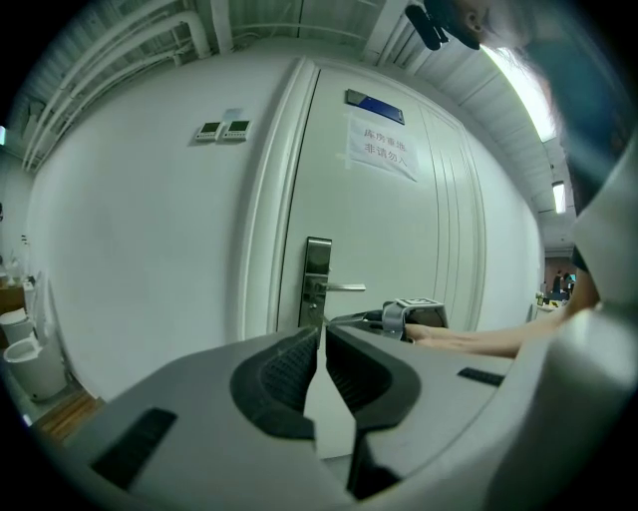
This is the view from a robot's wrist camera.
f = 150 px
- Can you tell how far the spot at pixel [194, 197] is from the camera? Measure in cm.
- About 36.5 cm.
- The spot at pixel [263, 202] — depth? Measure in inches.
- About 15.3 in.
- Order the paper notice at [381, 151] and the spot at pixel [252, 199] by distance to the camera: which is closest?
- The spot at pixel [252, 199].
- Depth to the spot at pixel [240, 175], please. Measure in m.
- About 0.392 m.
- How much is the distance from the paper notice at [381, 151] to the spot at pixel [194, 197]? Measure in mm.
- About 659 mm.
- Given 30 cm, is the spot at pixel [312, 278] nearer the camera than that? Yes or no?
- No.
